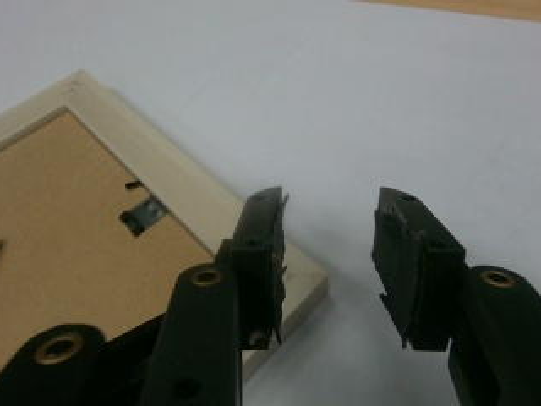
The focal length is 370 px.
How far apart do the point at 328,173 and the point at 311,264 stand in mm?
61

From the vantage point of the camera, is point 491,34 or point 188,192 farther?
point 491,34

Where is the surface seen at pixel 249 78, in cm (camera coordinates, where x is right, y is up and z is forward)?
(-1.3, 7.9, 23.3)

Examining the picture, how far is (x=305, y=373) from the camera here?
0.433 ft

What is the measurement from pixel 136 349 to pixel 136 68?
0.772 ft

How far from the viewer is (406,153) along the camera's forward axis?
18.1cm

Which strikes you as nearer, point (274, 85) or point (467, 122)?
point (467, 122)

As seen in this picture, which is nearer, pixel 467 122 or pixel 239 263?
pixel 239 263

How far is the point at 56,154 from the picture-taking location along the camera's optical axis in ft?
0.640

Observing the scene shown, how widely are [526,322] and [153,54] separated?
0.272 metres

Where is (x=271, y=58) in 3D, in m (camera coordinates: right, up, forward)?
(0.001, 0.096, 0.243)

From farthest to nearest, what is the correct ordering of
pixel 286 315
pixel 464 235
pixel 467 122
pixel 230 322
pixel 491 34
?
pixel 491 34
pixel 467 122
pixel 464 235
pixel 286 315
pixel 230 322

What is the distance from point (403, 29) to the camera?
24.1cm

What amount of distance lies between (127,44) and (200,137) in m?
0.124

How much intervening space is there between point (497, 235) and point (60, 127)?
0.225 m

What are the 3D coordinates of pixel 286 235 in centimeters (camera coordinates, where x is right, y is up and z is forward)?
(0.7, -1.5, 16.5)

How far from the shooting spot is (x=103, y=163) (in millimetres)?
186

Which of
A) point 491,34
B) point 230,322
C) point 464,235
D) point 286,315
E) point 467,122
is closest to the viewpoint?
point 230,322

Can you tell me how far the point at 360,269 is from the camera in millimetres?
150

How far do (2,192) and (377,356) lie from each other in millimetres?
188

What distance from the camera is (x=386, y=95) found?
0.207 m

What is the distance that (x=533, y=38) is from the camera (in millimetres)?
217

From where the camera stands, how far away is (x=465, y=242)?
14.9 cm
